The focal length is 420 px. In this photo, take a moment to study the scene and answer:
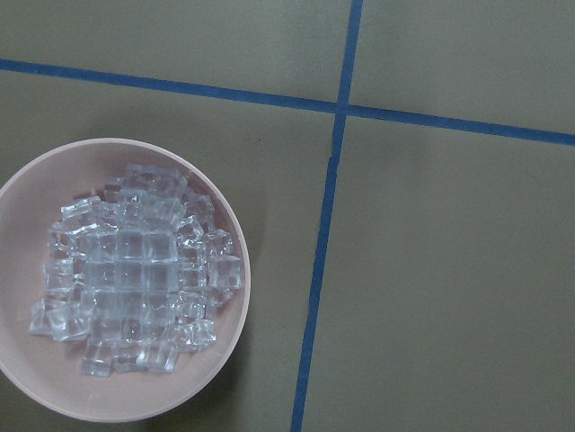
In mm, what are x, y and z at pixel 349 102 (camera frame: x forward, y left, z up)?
(385, -56, 104)

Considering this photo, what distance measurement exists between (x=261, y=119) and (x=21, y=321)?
262 mm

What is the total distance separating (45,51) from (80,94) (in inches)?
2.08

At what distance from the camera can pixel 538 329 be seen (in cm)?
38.2

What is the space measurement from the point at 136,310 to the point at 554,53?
0.43 m

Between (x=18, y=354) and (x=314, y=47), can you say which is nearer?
(x=18, y=354)

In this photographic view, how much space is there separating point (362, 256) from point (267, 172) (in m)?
0.12

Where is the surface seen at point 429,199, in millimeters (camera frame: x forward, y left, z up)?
(384, -130, 14)

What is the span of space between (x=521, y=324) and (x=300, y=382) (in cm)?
21.1

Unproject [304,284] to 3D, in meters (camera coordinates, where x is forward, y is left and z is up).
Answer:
(0.387, -0.014, -0.065)

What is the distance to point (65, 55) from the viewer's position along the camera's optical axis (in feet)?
1.28

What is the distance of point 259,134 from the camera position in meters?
0.39

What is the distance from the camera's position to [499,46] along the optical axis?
0.38 m

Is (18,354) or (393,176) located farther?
(393,176)

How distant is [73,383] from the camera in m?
0.32

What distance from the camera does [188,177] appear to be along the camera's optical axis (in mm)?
328

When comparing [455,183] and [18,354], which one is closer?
[18,354]

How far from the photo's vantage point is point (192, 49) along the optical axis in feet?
1.27

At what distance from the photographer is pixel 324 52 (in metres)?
0.39

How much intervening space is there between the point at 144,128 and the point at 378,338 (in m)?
0.29

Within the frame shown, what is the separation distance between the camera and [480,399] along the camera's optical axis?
1.257 feet
